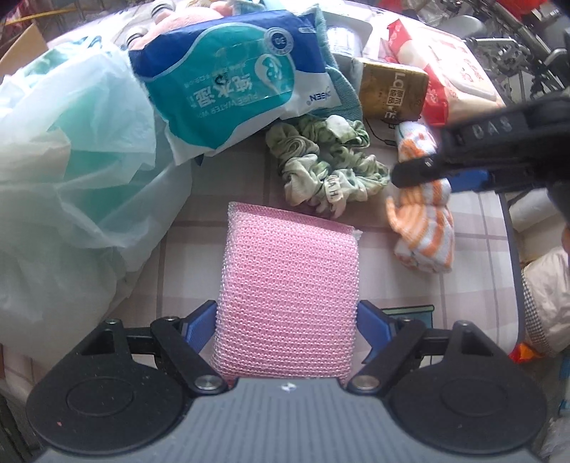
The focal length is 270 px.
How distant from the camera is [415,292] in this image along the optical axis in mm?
193

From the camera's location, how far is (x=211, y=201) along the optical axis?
19.8cm

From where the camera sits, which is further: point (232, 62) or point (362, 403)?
point (232, 62)

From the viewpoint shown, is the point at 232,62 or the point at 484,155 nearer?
the point at 484,155

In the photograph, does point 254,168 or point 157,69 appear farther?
point 254,168

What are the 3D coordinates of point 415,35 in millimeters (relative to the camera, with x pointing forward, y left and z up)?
(228, -160, 261)

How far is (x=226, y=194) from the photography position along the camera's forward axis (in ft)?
0.660

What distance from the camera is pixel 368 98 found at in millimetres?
215

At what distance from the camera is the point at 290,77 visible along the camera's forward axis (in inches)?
6.47

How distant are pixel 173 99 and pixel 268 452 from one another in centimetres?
18.0

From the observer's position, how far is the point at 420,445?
0.120 ft

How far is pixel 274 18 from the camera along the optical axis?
142mm

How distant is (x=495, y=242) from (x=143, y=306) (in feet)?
1.056

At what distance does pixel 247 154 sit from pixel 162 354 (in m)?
0.177

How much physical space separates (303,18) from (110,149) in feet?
0.573

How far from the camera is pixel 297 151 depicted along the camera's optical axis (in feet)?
0.615

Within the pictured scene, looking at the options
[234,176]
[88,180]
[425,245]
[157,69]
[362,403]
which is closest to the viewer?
[362,403]

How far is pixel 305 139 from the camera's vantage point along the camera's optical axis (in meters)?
0.188

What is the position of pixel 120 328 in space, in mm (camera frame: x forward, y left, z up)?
(82, 62, -32)

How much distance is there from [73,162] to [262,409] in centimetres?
13.4

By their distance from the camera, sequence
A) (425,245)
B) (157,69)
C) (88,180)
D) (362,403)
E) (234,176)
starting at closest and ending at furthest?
(362,403) < (88,180) < (157,69) < (425,245) < (234,176)

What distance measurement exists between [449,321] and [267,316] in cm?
16.4

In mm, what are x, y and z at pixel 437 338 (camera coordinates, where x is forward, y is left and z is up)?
(83, -55, -35)
